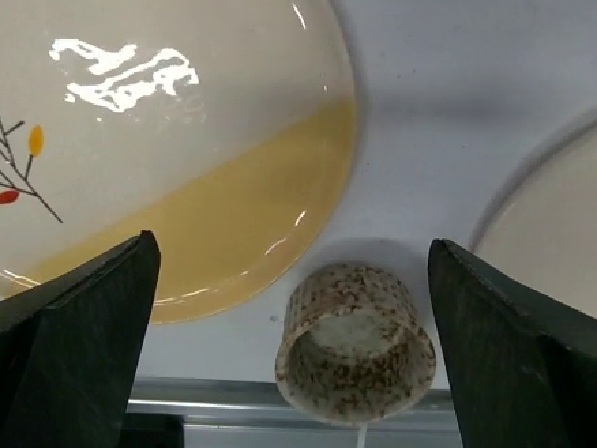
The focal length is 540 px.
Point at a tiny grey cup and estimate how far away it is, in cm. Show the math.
Position in the image: (356, 358)
Edge pixels: (313, 274), (380, 418)
Apparent size = sqrt((380 - 313)^2 + (418 - 274)^2) = 159 px
True size ≈ 7.6 cm
Distance from the camera = focal length * true size / apparent size = 540 * 7.6 / 159 = 25.8 cm
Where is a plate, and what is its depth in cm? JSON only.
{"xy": [113, 51], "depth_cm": 21.0}
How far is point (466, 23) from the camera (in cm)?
20.9
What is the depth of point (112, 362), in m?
0.117
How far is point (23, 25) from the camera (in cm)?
20.5
